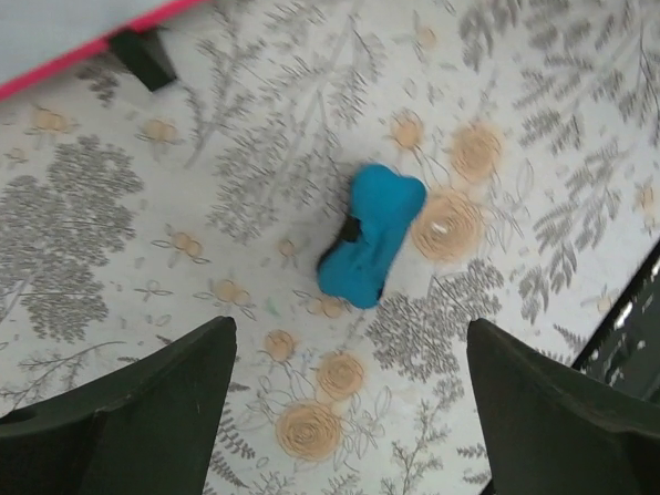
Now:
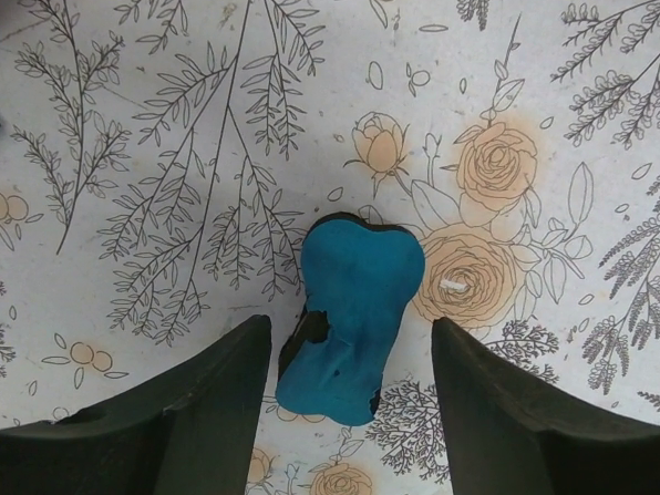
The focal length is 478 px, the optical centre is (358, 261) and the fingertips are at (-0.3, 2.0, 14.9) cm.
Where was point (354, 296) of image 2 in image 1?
[380, 213]
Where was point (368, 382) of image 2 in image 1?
[378, 277]
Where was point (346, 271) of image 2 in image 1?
[377, 197]
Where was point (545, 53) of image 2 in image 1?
[510, 91]
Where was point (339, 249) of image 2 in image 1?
[375, 183]
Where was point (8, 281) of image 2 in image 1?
[147, 182]
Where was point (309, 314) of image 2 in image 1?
[350, 220]
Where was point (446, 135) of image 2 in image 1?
[447, 130]
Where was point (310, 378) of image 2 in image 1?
[342, 267]
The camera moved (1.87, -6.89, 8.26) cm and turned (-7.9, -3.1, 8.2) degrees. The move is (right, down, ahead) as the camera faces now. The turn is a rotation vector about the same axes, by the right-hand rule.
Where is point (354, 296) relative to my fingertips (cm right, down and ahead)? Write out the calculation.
Same point in image 1: (380, 213)
Lens distortion: small
With the camera's turn undone = (380, 213) rotated by (7.9, 3.1, -8.2) degrees = (395, 140)
Shift in y = 140 - 296 = -156 px
Pixels from centre = 140 - 261 = -121 px
Depth = (focal length × move down - pixels from centre × move ahead) / shift = (478 × (-6.89) - (-121) × 8.26) / (-156) = (-3293.42 - (-999.46)) / (-156) = -2293.96 / (-156) = 14.7 cm
Right of the camera = (x - centre x) × depth / focal length = (354 - 358) × 14.7 / 478 = -0.1 cm
Down from the camera = (y - centre y) × depth / focal length = (296 - 261) × 14.7 / 478 = 1.1 cm
From the fingertips = (right, down, depth) - fingertips = (-0.1, 1.1, 14.7) - (-0.3, 2.0, 14.9) = (0.2, -0.9, -0.2) cm
Would the fingertips close on that exact spot? maybe
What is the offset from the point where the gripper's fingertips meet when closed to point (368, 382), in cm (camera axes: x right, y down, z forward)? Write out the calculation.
Same point in image 1: (378, 277)
Lens distortion: small
With the camera's turn undone = (378, 277) rotated by (7.9, 3.1, -8.2) degrees = (401, 206)
Shift in y = 206 - 382 = -176 px
Pixels from centre = 206 - 261 = -55 px
Depth = (focal length × move down - pixels from centre × move ahead) / shift = (478 × (-6.89) - (-55) × 8.26) / (-176) = (-3293.42 - (-454.3)) / (-176) = -2839.12 / (-176) = 16.1 cm
Right of the camera = (x - centre x) × depth / focal length = (368 - 358) × 16.1 / 478 = 0.3 cm
Down from the camera = (y - centre y) × depth / focal length = (382 - 261) × 16.1 / 478 = 4.1 cm
From the fingertips = (right, down, depth) - fingertips = (0.3, 4.1, 16.1) - (-0.3, 2.0, 14.9) = (0.6, 2.1, 1.2) cm
Would the fingertips close on that exact spot? no
